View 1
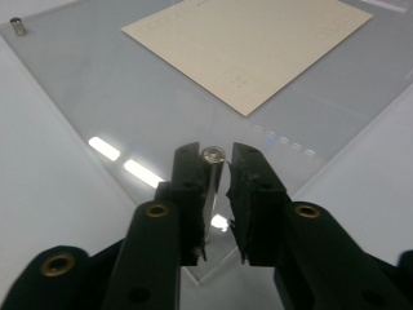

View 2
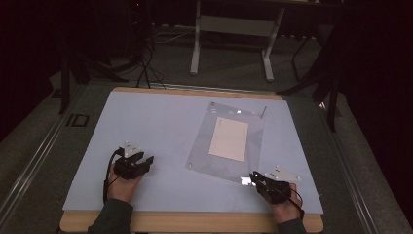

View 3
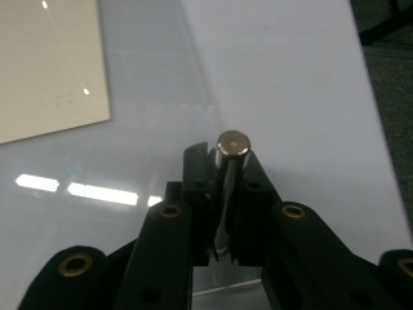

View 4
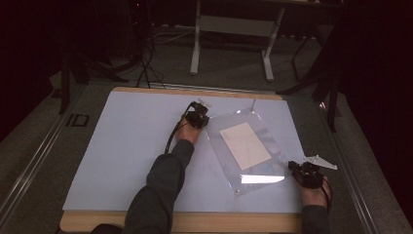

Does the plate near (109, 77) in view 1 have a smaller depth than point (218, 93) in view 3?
Nope.

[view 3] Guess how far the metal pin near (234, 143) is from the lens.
7.6 centimetres.

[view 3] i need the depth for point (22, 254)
11.0 centimetres.

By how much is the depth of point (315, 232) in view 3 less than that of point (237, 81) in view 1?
13.8 centimetres.

